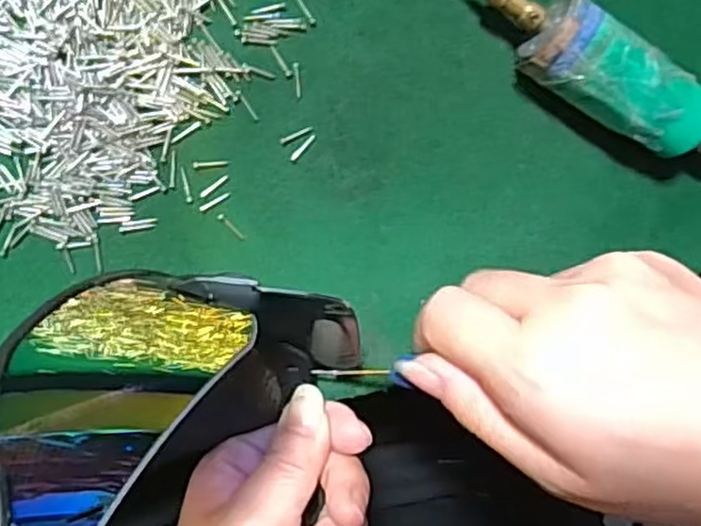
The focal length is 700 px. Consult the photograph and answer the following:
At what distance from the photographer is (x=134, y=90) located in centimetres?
22.8

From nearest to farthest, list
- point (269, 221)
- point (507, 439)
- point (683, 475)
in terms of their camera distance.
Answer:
1. point (683, 475)
2. point (507, 439)
3. point (269, 221)

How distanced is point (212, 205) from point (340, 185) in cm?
4.7

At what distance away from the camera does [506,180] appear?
27.0 cm

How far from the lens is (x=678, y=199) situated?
28.7cm

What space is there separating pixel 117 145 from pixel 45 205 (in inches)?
1.27

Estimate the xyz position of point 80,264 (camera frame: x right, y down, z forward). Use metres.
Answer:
(-0.095, 0.001, 0.234)

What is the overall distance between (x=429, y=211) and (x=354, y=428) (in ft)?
0.270

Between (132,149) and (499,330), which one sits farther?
(132,149)

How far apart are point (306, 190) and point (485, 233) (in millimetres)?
69

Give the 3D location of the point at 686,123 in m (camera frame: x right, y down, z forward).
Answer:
(0.110, -0.047, 0.254)

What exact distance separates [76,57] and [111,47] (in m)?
0.012

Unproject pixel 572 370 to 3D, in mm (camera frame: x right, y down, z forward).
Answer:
(55, 27, 193)

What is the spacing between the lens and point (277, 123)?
24.5 cm

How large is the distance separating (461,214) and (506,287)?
56 mm

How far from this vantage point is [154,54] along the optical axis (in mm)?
227

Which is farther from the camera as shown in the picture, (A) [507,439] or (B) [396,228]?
(B) [396,228]

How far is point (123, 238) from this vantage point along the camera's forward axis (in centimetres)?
23.7

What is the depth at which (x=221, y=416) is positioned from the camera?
25.3cm

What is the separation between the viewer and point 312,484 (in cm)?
24.2

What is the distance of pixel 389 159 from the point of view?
0.844 feet

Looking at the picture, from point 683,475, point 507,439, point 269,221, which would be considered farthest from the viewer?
point 269,221
